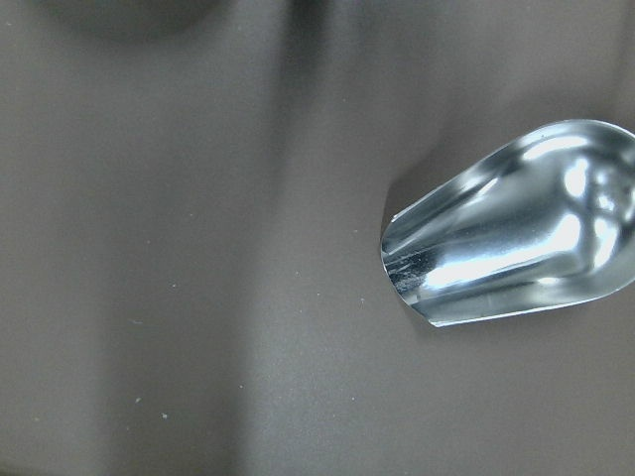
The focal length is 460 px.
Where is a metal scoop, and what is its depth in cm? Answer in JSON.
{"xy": [528, 232], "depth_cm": 25.6}
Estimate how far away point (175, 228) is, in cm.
27.5
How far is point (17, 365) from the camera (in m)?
0.282
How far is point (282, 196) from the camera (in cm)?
27.4
